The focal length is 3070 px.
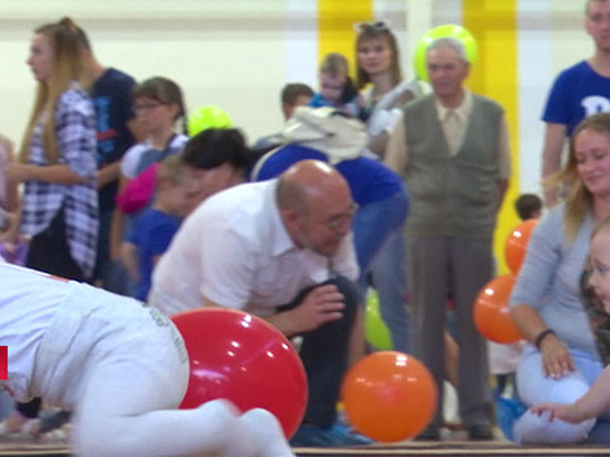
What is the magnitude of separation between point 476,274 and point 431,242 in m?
0.20

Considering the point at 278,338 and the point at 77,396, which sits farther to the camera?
the point at 278,338

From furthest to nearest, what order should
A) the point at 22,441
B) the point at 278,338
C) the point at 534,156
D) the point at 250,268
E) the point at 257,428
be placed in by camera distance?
the point at 534,156 → the point at 22,441 → the point at 250,268 → the point at 278,338 → the point at 257,428

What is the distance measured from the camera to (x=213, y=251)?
313 inches

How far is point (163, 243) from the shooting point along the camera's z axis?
997 cm

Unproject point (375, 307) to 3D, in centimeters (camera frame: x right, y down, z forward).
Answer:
(27, 31, 1189)

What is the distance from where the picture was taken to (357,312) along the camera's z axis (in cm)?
868

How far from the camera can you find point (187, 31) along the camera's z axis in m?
19.4

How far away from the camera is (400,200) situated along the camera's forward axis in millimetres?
9732

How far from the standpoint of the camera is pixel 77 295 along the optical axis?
4.65 meters

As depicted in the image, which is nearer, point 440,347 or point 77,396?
point 77,396

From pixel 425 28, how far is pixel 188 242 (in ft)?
35.4

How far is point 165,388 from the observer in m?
4.63

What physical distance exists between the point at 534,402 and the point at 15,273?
3.98 meters

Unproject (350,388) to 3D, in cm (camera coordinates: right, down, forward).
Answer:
(13, 44, 844)

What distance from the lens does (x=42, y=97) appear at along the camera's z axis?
1105 cm

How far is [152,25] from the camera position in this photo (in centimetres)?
1934

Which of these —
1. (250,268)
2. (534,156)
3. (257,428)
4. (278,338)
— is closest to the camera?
(257,428)

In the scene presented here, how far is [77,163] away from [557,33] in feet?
29.6

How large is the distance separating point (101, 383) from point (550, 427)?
3.97 m

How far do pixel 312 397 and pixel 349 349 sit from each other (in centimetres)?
20

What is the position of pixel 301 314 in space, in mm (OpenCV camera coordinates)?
(-11, 230, 8273)

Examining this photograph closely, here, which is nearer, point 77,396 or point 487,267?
point 77,396
